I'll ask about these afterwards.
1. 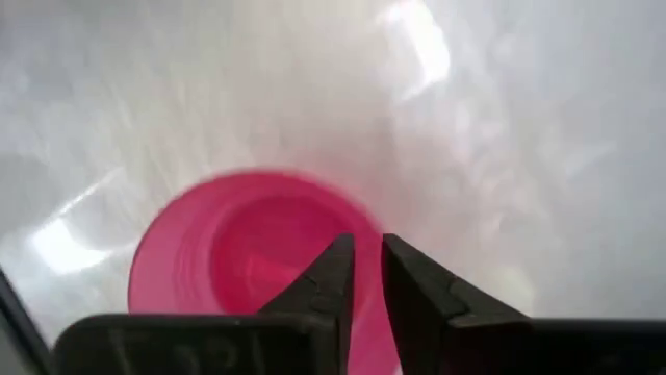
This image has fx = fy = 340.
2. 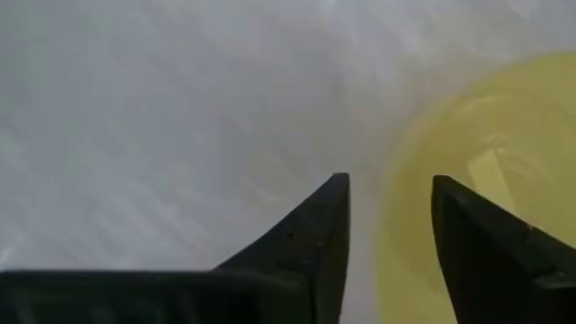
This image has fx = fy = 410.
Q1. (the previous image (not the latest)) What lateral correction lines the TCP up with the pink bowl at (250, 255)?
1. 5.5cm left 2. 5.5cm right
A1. 1. 5.5cm left

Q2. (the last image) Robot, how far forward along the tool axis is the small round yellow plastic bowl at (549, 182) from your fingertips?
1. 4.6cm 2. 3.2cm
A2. 1. 4.6cm

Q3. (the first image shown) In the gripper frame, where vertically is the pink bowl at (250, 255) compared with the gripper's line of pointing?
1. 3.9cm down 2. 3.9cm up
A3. 1. 3.9cm down

